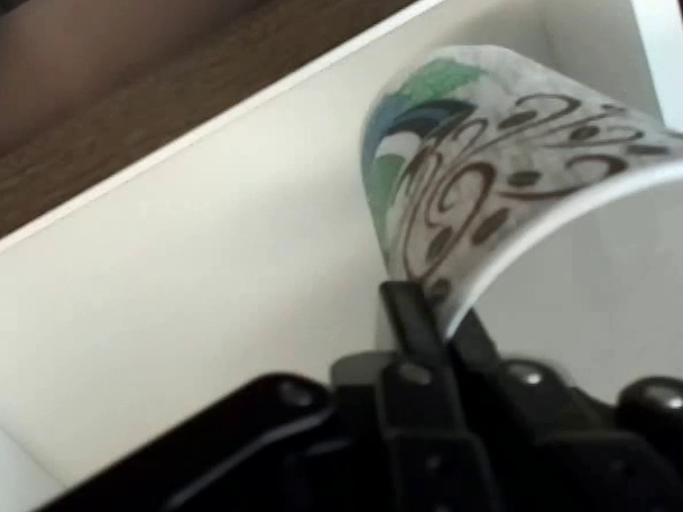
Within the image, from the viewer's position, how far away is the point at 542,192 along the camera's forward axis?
0.482 ft

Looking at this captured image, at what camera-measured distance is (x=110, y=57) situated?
0.235m

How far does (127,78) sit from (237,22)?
0.107 feet

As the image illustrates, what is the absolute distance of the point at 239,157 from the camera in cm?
34.4

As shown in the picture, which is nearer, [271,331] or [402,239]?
[402,239]

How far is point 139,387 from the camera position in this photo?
39.7 cm

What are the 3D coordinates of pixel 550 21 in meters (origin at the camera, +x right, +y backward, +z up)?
(0.079, -0.335, 0.090)

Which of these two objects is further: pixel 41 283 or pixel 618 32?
pixel 41 283

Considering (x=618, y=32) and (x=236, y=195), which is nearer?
(x=618, y=32)

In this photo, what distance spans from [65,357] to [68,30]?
0.163m

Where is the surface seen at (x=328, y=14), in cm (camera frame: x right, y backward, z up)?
(-0.4, -21.5, 6.1)

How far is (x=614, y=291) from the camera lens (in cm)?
21.2

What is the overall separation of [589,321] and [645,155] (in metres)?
0.076

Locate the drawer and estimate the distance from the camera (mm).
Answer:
[165, 271], 364 mm

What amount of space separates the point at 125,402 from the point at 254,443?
0.310 meters

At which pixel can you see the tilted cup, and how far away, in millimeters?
(524, 143), 165 millimeters

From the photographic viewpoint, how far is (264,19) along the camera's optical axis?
21.1 cm

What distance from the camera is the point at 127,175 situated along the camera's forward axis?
0.231 meters

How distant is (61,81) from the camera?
0.786 feet
